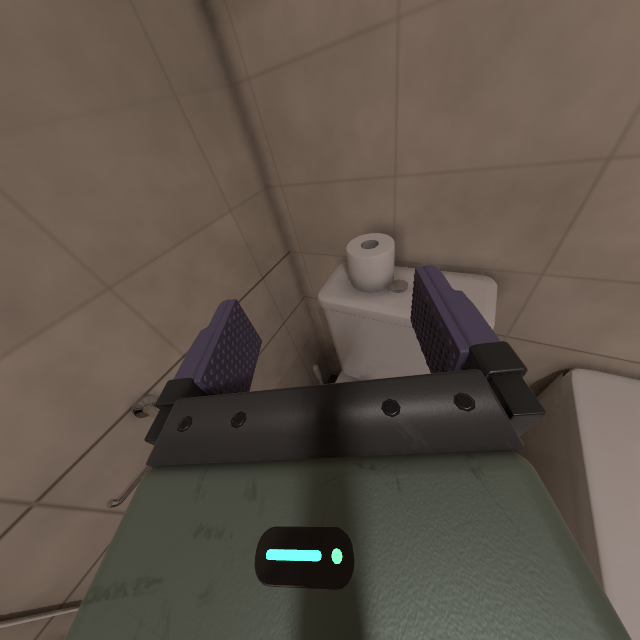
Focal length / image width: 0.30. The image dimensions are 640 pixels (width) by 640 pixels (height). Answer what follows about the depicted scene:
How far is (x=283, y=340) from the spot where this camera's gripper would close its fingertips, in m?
0.727

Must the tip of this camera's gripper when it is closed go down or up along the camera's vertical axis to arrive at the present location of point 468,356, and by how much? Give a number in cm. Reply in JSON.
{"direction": "down", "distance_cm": 1.8}

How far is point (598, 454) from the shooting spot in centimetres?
44.2

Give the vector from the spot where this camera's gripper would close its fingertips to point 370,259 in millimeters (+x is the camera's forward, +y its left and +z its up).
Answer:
(341, -102, 121)

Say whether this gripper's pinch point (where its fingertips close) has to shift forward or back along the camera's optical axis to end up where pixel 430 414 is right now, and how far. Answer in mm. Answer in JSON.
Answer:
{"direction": "back", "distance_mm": 75}

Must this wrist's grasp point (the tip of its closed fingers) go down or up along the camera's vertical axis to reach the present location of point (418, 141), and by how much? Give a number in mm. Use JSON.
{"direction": "up", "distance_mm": 314}

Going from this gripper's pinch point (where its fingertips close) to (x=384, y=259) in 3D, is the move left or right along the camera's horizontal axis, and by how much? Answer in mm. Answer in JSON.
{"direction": "right", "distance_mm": 133}

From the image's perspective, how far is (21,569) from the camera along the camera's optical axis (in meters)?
0.361

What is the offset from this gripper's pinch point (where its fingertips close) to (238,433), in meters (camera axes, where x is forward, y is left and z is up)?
(-0.068, 0.027, -0.038)

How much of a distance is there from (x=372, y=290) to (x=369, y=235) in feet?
0.428

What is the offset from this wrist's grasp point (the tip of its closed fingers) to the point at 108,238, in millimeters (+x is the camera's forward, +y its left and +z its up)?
(235, 347, 126)

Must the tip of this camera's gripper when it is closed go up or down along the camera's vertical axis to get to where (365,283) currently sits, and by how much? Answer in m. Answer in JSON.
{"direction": "up", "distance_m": 0.078}

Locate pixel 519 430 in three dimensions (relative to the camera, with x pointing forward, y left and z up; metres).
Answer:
(0.065, -0.057, -0.032)

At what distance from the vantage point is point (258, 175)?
58.8 centimetres

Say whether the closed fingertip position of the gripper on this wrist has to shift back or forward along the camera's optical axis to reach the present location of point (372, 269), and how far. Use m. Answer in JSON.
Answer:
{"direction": "forward", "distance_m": 0.359}

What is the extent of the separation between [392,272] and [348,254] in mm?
112

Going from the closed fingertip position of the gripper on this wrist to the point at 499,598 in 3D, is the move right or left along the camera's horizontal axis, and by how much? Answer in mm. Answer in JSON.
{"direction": "right", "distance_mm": 24}

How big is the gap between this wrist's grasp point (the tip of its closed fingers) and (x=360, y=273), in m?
0.398

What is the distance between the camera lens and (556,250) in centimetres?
42.1

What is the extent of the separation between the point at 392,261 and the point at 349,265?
9.5 centimetres
